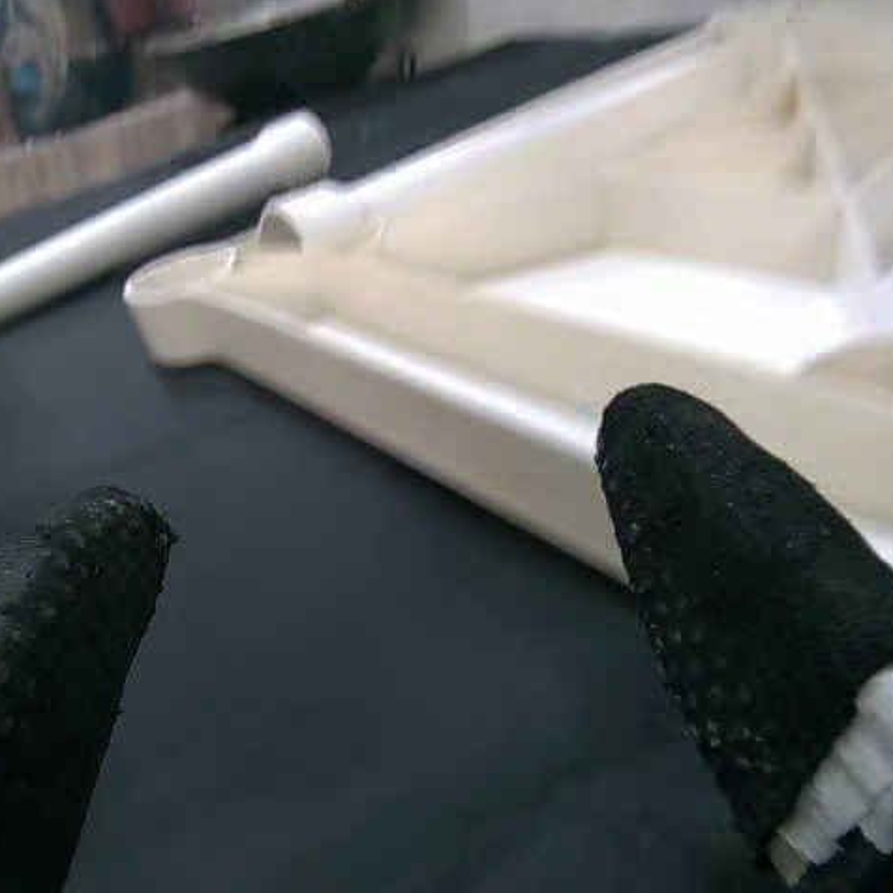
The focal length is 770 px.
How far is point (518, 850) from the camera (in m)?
0.144
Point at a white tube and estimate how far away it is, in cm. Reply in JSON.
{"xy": [287, 152], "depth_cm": 54.2}
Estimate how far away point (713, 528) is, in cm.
7.3
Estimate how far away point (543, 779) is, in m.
0.154
